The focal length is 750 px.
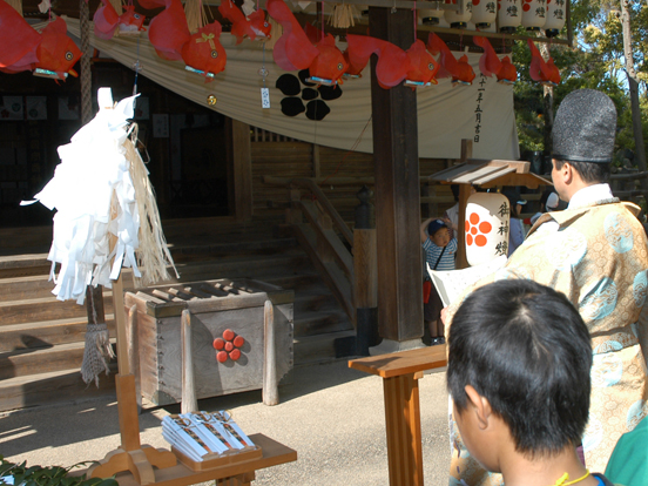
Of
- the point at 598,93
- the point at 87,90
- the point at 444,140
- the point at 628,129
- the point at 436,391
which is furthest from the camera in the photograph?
the point at 628,129

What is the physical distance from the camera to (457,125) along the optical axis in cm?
1026

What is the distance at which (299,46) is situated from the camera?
6.25m

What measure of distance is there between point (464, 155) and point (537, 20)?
13.2 feet

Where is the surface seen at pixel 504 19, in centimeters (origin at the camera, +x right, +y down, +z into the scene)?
(204, -253, 832)

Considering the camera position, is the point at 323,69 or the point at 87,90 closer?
the point at 87,90

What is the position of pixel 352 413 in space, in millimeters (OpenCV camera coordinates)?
(228, 1322, 5808)

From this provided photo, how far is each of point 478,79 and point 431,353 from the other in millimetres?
7734

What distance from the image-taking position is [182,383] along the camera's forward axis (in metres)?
5.79

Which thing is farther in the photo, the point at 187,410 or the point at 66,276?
the point at 187,410

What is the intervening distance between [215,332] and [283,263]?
8.89 feet

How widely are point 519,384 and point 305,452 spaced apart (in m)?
3.98

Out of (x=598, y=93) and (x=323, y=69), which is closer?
(x=598, y=93)

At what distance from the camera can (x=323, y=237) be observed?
330 inches

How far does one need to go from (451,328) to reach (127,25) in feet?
16.5

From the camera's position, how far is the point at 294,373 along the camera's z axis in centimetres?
696

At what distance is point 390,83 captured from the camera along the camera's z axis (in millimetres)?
6685

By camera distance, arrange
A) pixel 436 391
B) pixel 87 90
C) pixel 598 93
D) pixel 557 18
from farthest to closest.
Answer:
pixel 557 18 → pixel 436 391 → pixel 87 90 → pixel 598 93

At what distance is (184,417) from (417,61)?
4.67 m

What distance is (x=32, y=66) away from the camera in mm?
5321

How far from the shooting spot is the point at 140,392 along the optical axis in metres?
6.14

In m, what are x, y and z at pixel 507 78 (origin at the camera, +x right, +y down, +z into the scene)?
(2.23, -2.00, 8.90)

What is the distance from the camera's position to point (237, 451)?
251 centimetres
